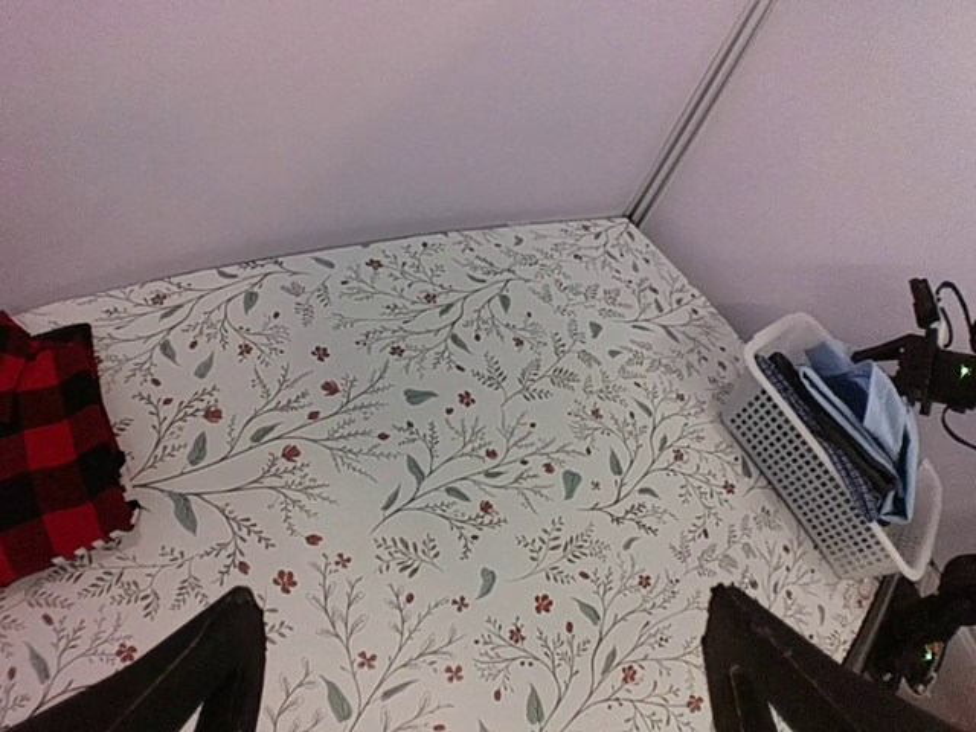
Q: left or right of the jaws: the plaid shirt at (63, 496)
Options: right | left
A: left
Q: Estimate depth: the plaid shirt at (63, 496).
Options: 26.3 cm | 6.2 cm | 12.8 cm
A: 26.3 cm
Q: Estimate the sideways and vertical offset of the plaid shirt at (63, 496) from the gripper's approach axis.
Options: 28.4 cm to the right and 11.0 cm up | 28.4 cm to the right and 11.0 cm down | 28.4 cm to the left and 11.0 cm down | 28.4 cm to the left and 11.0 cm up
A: 28.4 cm to the left and 11.0 cm down
